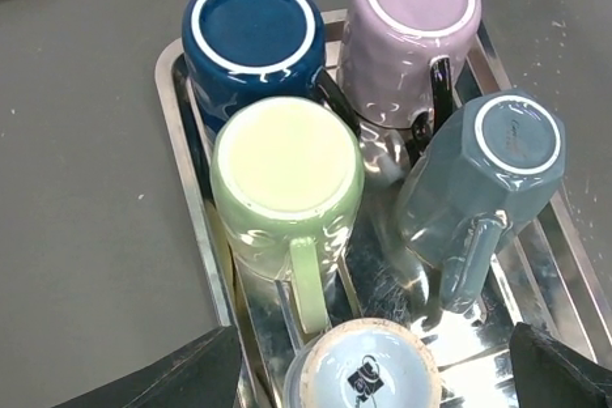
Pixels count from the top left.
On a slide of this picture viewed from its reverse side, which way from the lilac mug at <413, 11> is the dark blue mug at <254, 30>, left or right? right
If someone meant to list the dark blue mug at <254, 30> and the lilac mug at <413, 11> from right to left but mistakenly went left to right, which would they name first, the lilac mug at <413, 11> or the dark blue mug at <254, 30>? the dark blue mug
